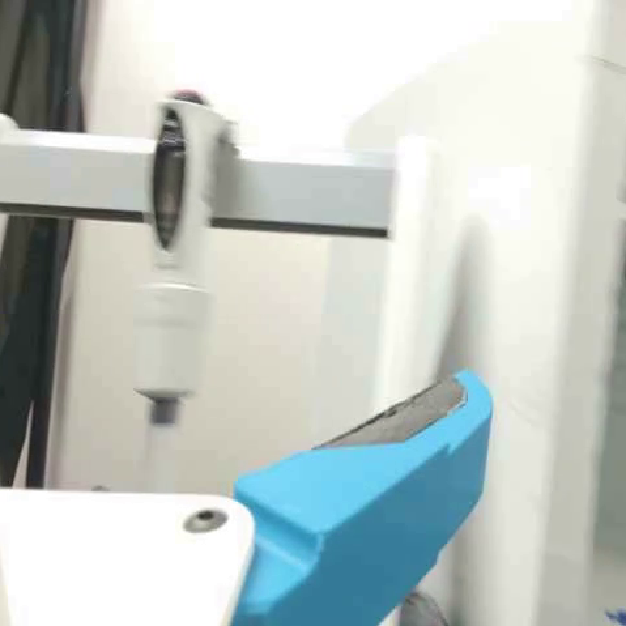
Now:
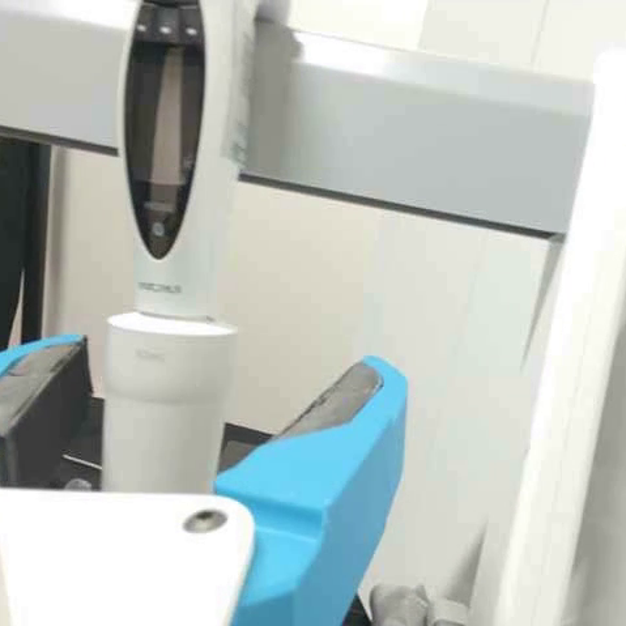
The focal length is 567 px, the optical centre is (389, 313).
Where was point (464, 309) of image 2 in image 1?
[379, 325]
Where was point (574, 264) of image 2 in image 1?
[397, 242]
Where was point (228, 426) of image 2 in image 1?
hidden
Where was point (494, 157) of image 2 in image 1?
[349, 194]
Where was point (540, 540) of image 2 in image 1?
[393, 394]
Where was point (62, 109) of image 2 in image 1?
[108, 196]
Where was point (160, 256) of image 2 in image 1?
[167, 250]
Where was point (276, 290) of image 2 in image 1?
[261, 396]
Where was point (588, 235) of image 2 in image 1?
[402, 226]
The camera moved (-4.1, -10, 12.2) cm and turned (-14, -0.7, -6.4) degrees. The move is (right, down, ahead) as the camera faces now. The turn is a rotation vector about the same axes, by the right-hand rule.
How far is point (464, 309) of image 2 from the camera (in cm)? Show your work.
In image 1: (379, 325)
Lens distortion: small
With the camera's turn undone = (379, 325) rotated by (14, 0.7, 6.4) degrees = (392, 184)
Shift in y = 184 - 309 = -125 px
Pixels from centre = 184 - 313 = -129 px
Depth = (focal length * move down - pixels from centre * move ahead) / shift = (567 * (-10) - (-129) * 12.2) / (-125) = (-5670 - (-1573.8)) / (-125) = -4096.2 / (-125) = 32.8 cm
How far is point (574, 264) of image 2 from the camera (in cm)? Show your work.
In image 1: (397, 242)
Lens distortion: small
With the camera's turn undone = (397, 242) rotated by (14, 0.7, 6.4) degrees = (421, 96)
Shift in y = 96 - 264 = -168 px
Pixels from centre = 96 - 313 = -217 px
Depth = (focal length * move down - pixels from centre * move ahead) / shift = (567 * (-10) - (-217) * 12.2) / (-168) = (-5670 - (-2647.4)) / (-168) = -3022.6 / (-168) = 18.0 cm
